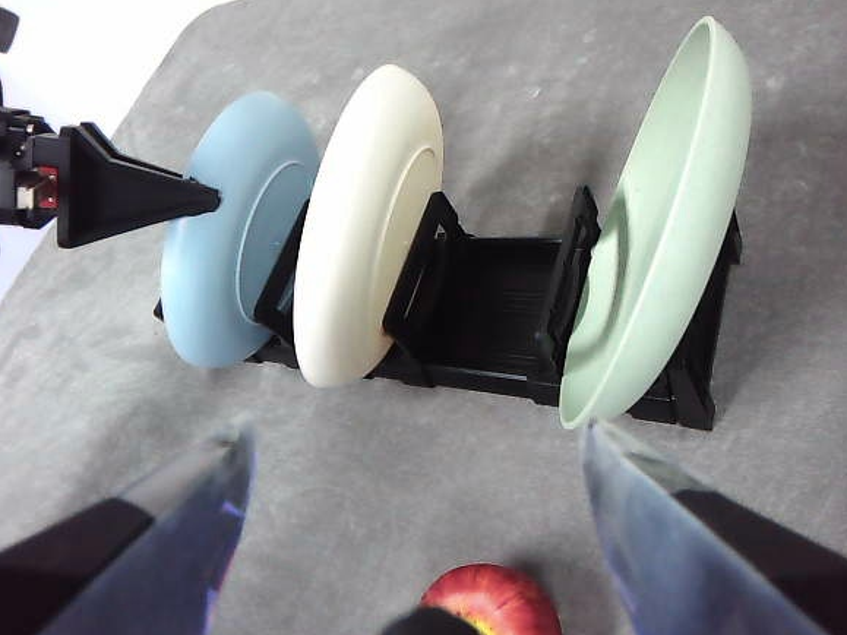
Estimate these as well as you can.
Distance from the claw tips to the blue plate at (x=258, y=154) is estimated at 0.32m.
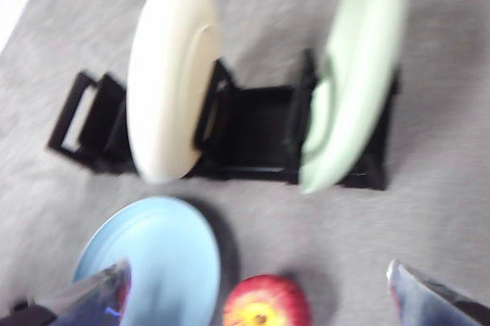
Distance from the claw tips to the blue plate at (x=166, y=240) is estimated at 0.32m.
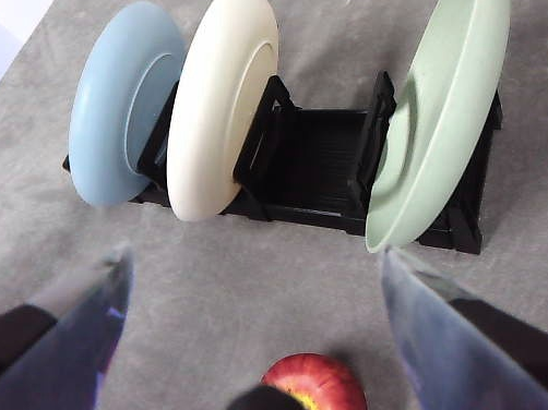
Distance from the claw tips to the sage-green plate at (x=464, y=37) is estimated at 0.16m.
